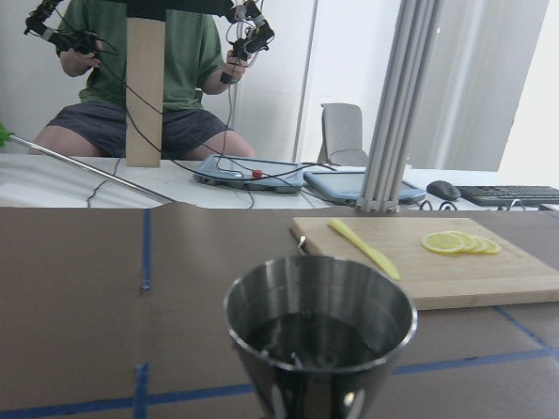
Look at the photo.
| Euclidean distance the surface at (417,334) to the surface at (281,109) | 2.4 m |
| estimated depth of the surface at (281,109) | 2.7 m |
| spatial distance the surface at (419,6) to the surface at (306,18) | 2.1 m |
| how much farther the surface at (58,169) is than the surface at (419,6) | 0.5 m |
